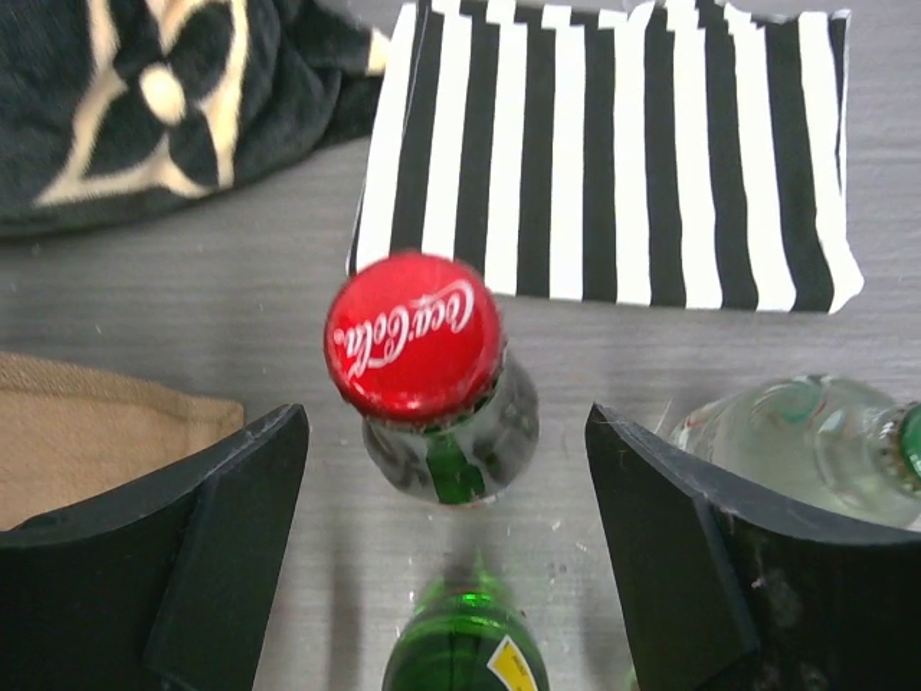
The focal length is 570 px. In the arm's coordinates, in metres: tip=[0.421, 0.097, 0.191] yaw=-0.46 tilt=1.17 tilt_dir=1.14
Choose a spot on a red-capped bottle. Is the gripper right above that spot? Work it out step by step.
Red-capped bottle: at (415, 339)
Where the gripper would land: (444, 419)
Gap right in the image ≈ 0.002 m
Gap up in the image ≈ -0.001 m
Image right, in the arm's axes = (cos(yaw), sin(yaw)) = (cos(-0.46), sin(-0.46)) = (0.896, -0.444)
Image up, in the arm's axes = (-sin(yaw), cos(yaw)) = (0.444, 0.896)
Move = gap right × image right + gap up × image up = 0.002 × (0.896, -0.444) + (-0.001) × (0.444, 0.896) = (0.001, -0.002) m
Target = tip + move = (0.421, 0.097) + (0.001, -0.002) = (0.422, 0.095) m
Length of the move = √(0.001² + (-0.002)²) = 0.002 m
Lined up (within 0.02 m)? 0.002 < 0.02, so yes
